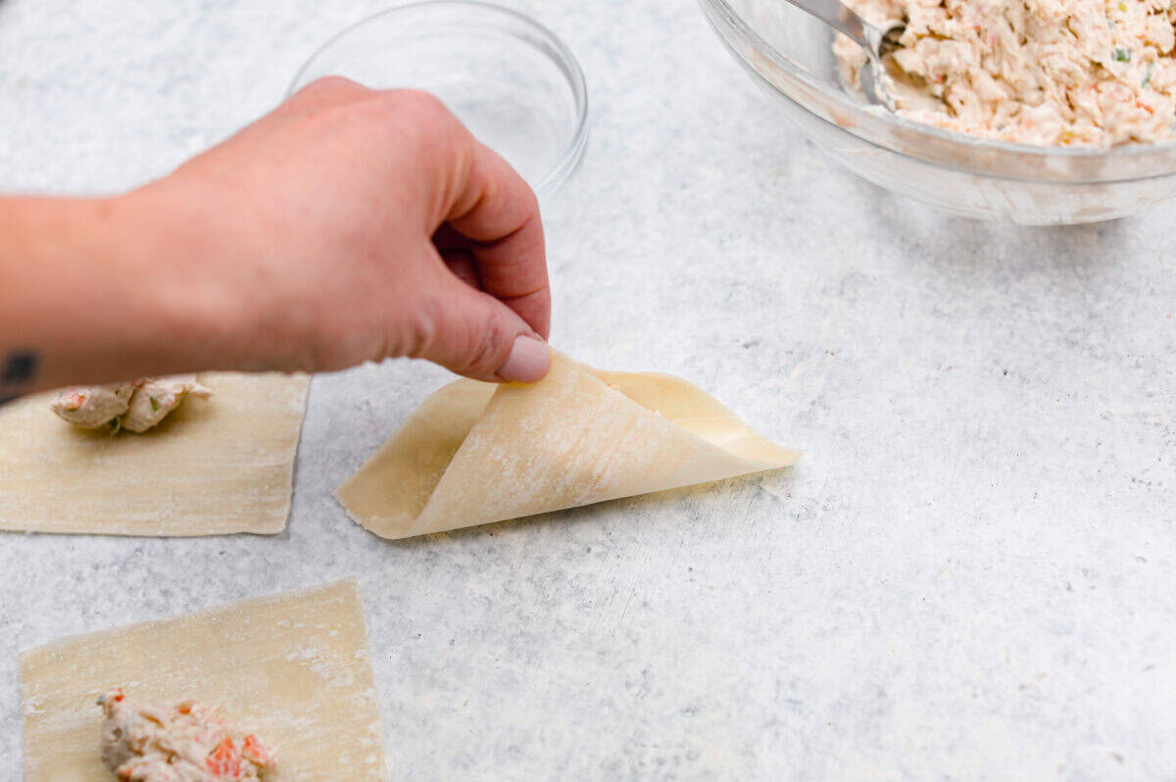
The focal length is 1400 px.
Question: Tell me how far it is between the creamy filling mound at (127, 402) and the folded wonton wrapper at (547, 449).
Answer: Around 11.9 cm.

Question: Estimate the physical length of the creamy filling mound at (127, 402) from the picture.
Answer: Around 4.3 cm.

